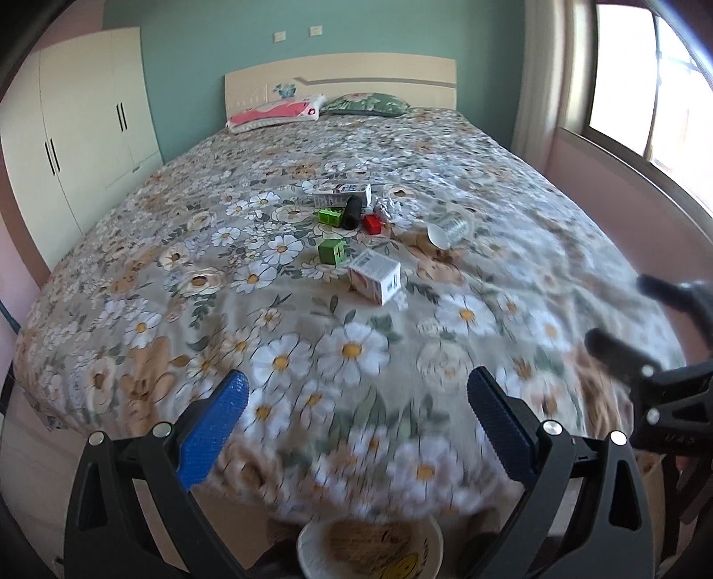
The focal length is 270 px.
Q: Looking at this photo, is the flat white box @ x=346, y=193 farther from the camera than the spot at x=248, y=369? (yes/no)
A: yes
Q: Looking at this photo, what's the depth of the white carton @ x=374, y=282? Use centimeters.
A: 33.1 cm
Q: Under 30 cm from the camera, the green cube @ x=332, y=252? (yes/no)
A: no
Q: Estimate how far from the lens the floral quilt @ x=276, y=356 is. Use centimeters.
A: 30.0 cm
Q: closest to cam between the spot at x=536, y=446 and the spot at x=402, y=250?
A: the spot at x=536, y=446
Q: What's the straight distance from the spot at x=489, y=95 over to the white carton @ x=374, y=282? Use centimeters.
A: 221.9 cm
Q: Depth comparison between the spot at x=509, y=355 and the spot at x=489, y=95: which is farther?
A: the spot at x=489, y=95
